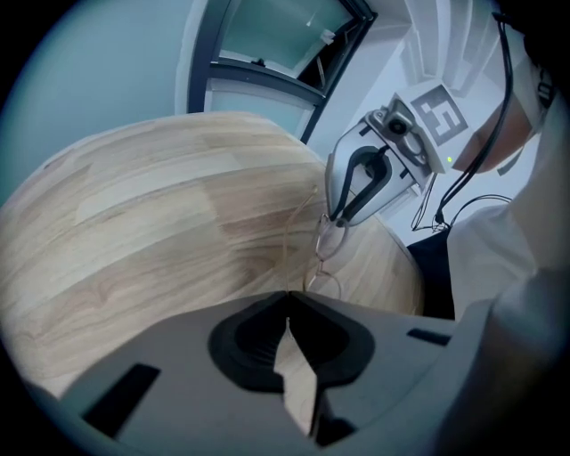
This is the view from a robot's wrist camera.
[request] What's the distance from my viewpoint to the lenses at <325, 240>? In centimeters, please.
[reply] The lenses at <325, 240> sits about 17.6 cm away.
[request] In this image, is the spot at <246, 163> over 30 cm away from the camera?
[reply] No
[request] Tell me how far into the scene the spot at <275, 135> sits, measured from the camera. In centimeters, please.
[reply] It's roughly 33.4 cm from the lens.
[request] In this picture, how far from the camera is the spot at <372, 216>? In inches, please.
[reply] 10.4 in.
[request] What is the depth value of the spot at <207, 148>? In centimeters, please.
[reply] The spot at <207, 148> sits about 20.3 cm away.
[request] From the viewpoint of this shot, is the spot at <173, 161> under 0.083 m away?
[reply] No
